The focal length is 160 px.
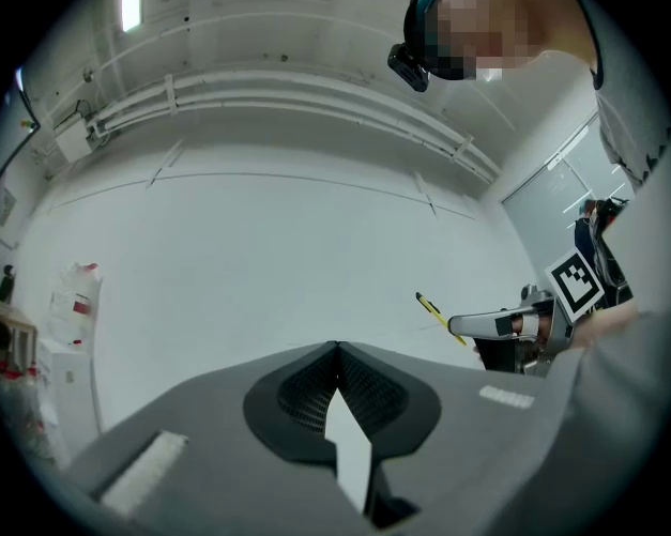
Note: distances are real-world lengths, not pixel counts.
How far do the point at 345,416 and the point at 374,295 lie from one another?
57.7 centimetres

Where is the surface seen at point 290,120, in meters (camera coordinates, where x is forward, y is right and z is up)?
(1.406, -0.505, 1.671)

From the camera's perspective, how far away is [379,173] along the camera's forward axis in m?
1.344

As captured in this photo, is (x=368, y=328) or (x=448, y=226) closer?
(x=368, y=328)

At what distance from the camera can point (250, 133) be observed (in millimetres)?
1153

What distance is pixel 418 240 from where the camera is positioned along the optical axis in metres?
1.100

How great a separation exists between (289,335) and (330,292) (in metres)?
0.276

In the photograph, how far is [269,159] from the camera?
105.3 cm

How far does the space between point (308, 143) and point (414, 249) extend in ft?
4.316

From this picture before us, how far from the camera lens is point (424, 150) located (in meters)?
1.786

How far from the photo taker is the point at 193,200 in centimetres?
75.6

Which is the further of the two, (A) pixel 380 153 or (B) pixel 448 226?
(A) pixel 380 153

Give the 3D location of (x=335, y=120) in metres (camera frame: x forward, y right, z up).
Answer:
(1.567, 0.002, 1.813)

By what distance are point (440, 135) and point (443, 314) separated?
5.641 feet

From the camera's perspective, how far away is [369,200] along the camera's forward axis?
1117 millimetres

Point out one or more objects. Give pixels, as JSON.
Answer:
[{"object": "yellow pen", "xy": [436, 315]}]

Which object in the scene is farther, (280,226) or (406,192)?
(406,192)

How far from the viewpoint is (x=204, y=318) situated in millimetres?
577
